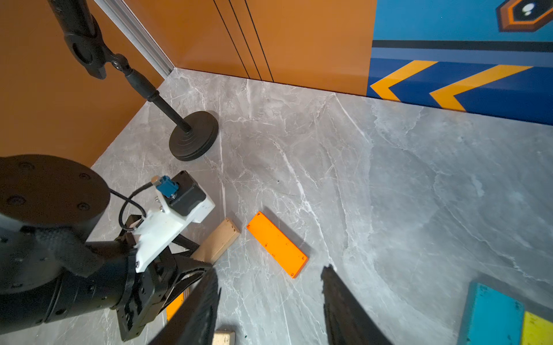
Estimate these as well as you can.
How far should the jaws open to grab the orange block seen at <279, 246>? A rough figure will do. Reply in plain English.
=> In reality, the orange block seen at <279, 246> is 29 millimeters wide.
longest dimension the orange block seen at <279, 246>
A rough figure will do. Reply in plain English.
=> Based on the photo, the length of the orange block seen at <279, 246> is estimated at 88 millimeters.
Distance, the orange block seen at <279, 246> to the blue block seen at <494, 313>? A rough figure will do. Reply in plain English.
=> Between the orange block seen at <279, 246> and the blue block seen at <494, 313>, the distance is 199 millimeters.
